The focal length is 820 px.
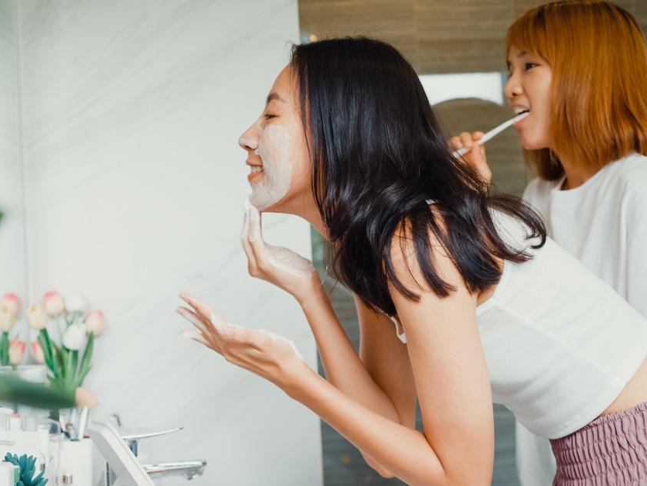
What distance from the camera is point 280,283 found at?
105 centimetres

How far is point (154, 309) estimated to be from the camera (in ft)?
5.06

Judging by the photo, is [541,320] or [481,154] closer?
[541,320]

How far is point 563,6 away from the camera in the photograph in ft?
4.50

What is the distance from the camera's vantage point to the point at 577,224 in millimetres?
1412

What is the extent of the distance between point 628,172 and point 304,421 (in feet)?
2.39

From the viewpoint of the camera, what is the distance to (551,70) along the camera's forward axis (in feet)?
4.44

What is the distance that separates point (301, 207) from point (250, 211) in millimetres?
67

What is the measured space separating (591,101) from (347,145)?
0.57m

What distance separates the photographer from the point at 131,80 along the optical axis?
60.9 inches

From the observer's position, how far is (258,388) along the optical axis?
155 centimetres

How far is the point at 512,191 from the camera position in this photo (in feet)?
5.91

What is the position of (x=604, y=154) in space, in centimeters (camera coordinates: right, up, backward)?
(45, 14, -134)

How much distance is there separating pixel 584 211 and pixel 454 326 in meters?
0.69

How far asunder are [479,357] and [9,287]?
77 centimetres

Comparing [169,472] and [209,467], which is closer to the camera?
[169,472]

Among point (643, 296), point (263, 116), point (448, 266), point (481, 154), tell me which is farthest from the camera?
point (481, 154)

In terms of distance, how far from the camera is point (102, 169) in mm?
1541

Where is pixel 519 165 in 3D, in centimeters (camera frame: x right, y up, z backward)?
(43, 17, -180)

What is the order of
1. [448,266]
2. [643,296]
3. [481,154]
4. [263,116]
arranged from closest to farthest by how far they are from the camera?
[448,266] < [263,116] < [643,296] < [481,154]

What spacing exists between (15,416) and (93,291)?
1.36 ft

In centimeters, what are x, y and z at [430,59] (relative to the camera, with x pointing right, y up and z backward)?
(23, 40, -178)

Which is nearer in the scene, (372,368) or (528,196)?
(372,368)
